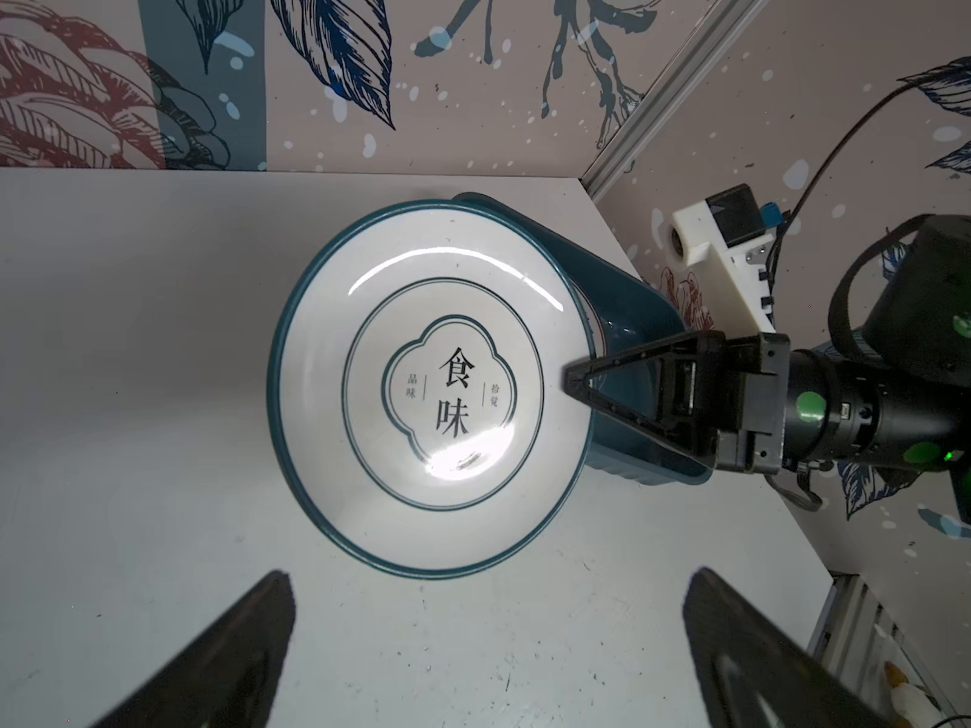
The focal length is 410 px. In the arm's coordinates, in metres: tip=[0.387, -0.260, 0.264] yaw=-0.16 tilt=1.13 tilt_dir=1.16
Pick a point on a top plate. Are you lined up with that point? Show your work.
Top plate: at (431, 332)
Going straight down, the gripper lands at: (314, 636)
Error right in the image ≈ 0.006 m
Error up in the image ≈ 0.119 m
Image right, in the arm's axes = (cos(yaw), sin(yaw)) = (cos(-0.16), sin(-0.16)) = (0.987, -0.159)
Image up, in the arm's axes = (-sin(yaw), cos(yaw)) = (0.159, 0.987)
Move = error right × image right + error up × image up = 0.006 × (0.987, -0.159) + 0.119 × (0.159, 0.987) = (0.025, 0.116) m
New position = tip + move = (0.387, -0.260) + (0.025, 0.116) = (0.412, -0.144) m
Distance to move = √(0.025² + 0.116²) = 0.119 m
Lined up (within 0.02 m)? 0.119 ≥ 0.02, so no
